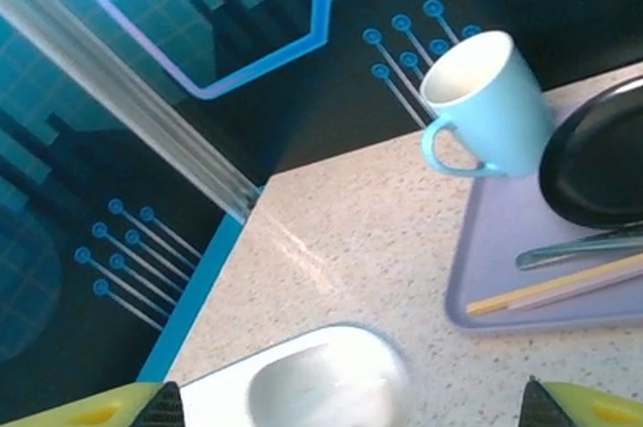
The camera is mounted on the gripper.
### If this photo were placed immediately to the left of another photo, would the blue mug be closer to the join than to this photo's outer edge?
yes

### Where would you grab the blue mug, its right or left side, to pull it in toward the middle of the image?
left

